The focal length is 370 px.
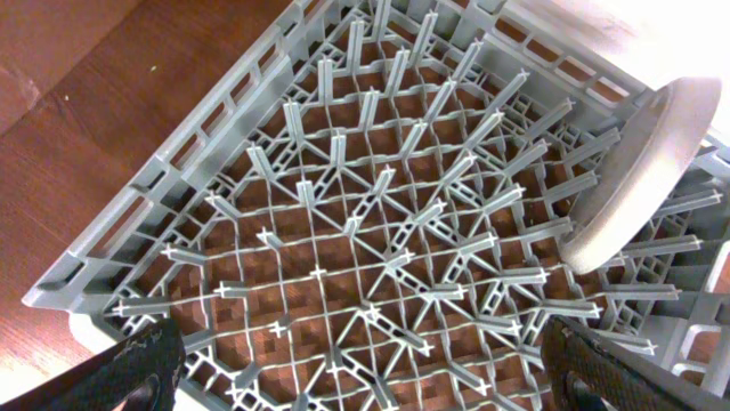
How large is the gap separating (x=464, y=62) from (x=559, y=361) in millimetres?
361

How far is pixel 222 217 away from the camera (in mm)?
376

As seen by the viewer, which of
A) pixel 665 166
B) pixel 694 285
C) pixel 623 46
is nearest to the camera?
pixel 665 166

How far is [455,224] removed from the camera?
0.398 meters

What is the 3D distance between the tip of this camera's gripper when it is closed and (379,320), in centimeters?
29.0

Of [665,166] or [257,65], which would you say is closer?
[665,166]

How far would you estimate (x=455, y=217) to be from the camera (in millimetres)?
394

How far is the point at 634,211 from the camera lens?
9.77 inches

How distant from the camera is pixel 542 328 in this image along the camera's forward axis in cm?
38.7

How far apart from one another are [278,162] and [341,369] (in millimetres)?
218

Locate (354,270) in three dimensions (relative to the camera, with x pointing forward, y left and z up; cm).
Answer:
(37.5, 1.2, -6.4)

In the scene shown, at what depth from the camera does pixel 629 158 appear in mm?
306

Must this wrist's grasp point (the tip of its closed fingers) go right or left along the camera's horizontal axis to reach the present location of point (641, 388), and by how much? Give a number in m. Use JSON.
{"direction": "right", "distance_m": 0.047}

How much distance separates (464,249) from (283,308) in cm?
19.7

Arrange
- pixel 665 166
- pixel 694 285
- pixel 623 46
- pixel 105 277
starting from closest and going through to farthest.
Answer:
pixel 665 166, pixel 105 277, pixel 694 285, pixel 623 46

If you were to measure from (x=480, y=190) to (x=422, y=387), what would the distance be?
0.703 feet

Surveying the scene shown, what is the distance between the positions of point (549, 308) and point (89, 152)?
1.682 feet

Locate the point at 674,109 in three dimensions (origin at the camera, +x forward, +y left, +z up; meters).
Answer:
(0.251, -0.212, 0.066)

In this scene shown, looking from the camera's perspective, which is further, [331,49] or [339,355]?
[331,49]

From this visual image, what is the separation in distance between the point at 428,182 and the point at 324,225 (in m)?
0.125

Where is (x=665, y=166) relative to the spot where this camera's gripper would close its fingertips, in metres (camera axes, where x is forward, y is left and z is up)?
(0.143, -0.196, 0.060)

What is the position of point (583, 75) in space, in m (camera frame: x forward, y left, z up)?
(0.402, -0.239, 0.143)

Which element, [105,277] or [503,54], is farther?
[503,54]

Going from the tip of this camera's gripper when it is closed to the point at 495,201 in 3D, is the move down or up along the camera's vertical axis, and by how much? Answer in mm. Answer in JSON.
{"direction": "up", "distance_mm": 38}

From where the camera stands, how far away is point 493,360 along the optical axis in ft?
1.210

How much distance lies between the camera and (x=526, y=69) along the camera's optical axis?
1.346 ft

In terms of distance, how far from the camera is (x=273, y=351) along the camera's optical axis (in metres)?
0.364
